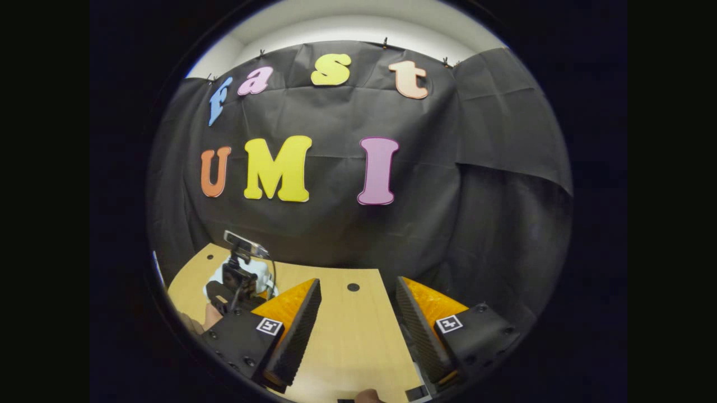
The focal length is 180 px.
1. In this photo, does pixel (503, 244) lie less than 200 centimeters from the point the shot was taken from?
Yes
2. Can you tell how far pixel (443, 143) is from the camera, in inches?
30.0 inches
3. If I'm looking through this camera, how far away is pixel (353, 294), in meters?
0.726 meters
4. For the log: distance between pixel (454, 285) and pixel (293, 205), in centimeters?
97.8 centimeters
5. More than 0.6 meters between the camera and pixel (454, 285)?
Yes
